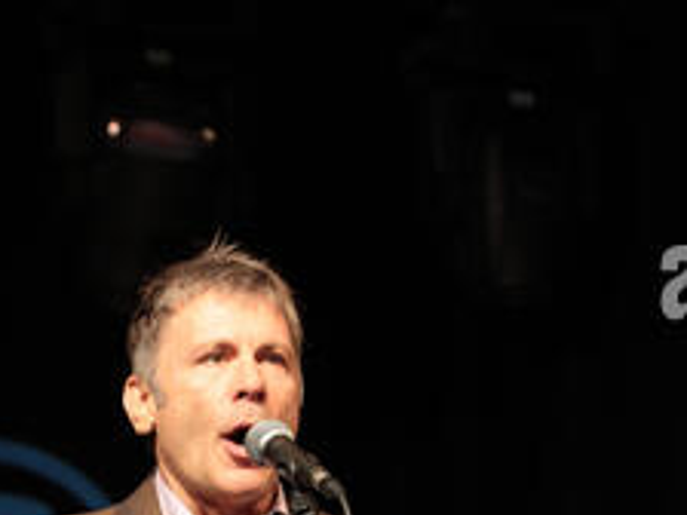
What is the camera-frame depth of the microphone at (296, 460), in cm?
437.7
